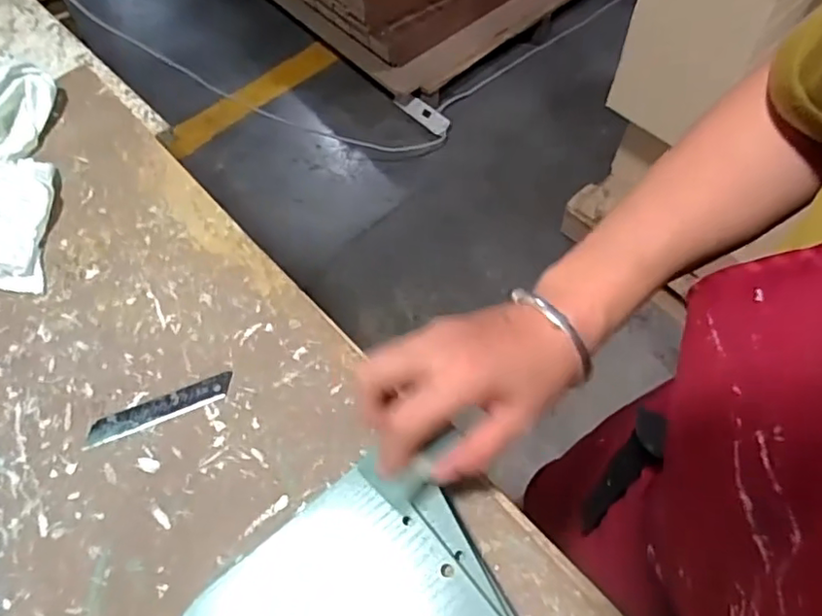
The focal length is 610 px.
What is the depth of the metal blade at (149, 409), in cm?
41.7
